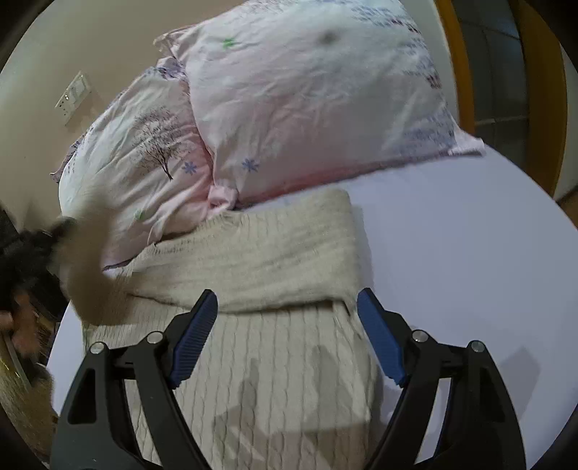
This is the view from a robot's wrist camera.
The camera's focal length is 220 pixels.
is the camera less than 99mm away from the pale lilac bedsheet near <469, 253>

nope

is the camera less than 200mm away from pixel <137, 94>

nope

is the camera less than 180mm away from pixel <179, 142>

nope

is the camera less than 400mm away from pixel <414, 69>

yep

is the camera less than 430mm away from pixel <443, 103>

yep

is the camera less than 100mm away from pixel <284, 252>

nope

